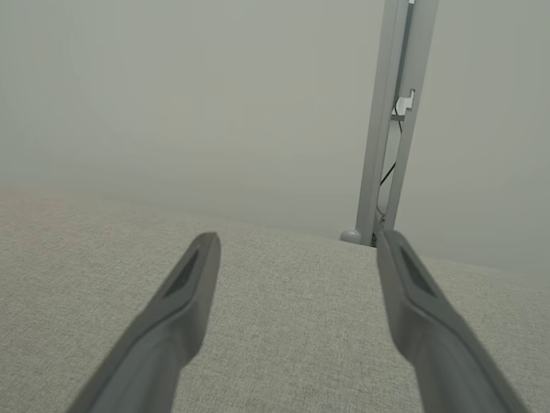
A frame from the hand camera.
<question>Say which is nearer to the lens: the point at 155,8 or the point at 230,315.</question>
<answer>The point at 230,315.</answer>
<question>How far does the camera sit from the point at 149,362, in cm? No need to be exact.</question>
<answer>7 centimetres.</answer>
<question>distance from the point at 155,8 to the point at 149,362, in cm? No need to be exact.</question>
<answer>69 centimetres.</answer>
<question>how far away is the point at 67,296 from the camera in this shot
Give it in cm. No need to be exact.</question>
<answer>33 centimetres.</answer>
